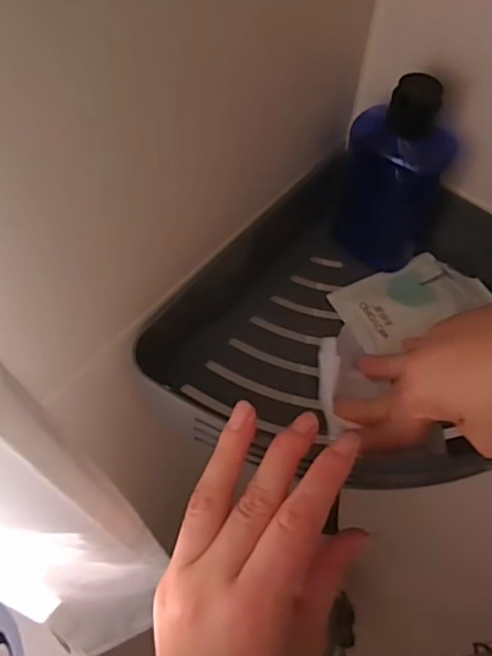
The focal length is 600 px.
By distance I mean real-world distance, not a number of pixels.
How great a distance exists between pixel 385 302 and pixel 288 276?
6.7 centimetres

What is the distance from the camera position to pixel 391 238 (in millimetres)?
399

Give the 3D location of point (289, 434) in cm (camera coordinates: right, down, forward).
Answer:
(2.0, 4.9, 27.9)

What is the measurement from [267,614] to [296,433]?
7.6 centimetres

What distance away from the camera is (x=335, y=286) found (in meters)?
0.399

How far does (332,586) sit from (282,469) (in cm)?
6.4

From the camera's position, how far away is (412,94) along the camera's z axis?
1.027ft

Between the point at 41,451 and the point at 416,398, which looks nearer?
the point at 41,451

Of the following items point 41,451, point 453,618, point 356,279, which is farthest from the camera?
point 453,618

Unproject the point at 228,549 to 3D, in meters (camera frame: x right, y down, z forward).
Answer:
(-0.007, 0.093, 0.257)

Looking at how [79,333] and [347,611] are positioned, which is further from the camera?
[347,611]

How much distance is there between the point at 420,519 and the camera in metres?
1.362

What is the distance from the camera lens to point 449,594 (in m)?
1.312

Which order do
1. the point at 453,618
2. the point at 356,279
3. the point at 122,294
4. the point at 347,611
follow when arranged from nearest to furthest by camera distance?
the point at 122,294, the point at 356,279, the point at 347,611, the point at 453,618

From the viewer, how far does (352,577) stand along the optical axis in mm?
1352

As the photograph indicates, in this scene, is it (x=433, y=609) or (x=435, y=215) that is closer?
(x=435, y=215)

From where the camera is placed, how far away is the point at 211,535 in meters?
0.266

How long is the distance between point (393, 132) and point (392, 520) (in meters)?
1.209

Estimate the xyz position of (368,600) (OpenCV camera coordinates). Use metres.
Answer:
(0.274, 0.607, 1.356)

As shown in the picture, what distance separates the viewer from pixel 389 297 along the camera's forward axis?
39.3 cm

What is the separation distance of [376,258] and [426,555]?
44.73 inches

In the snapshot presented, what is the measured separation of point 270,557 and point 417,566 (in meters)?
1.242

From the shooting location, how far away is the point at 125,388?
1.035 feet
